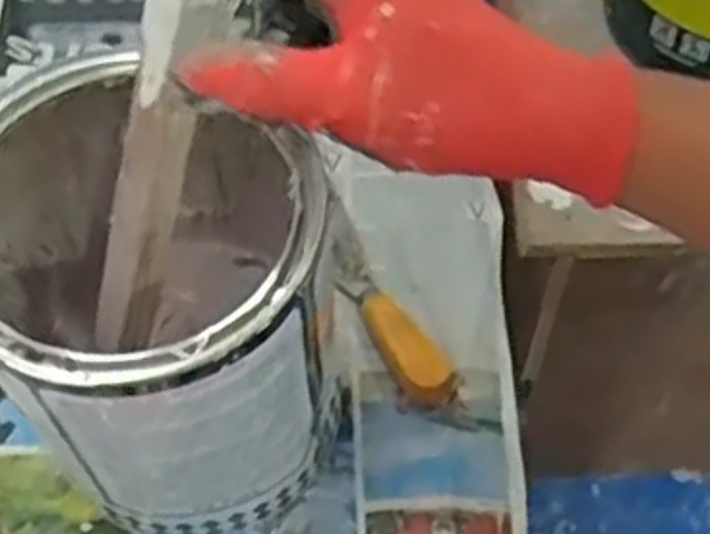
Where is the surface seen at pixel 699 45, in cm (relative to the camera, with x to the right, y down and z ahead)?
(30.9, -19.8, 99.6)

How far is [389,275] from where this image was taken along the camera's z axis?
67.2cm

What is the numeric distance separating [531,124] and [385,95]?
53 millimetres

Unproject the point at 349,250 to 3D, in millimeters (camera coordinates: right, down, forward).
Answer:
(-3, -10, 674)

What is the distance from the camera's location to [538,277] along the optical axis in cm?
108.8

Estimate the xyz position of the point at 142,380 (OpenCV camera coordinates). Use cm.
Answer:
(-8.0, 4.3, 41.5)

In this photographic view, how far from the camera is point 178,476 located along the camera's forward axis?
1.666ft

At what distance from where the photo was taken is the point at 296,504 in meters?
0.60

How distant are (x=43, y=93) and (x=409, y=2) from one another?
178mm

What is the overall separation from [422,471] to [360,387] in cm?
6.4

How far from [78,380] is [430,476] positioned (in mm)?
244

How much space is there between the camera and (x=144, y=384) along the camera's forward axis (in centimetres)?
41.6

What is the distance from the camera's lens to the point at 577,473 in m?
1.50

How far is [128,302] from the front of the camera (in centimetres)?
51.7

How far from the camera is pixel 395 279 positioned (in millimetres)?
673

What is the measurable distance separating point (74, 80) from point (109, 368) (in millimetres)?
141

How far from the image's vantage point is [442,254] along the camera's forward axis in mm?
678

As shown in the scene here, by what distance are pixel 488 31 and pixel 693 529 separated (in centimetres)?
124.3
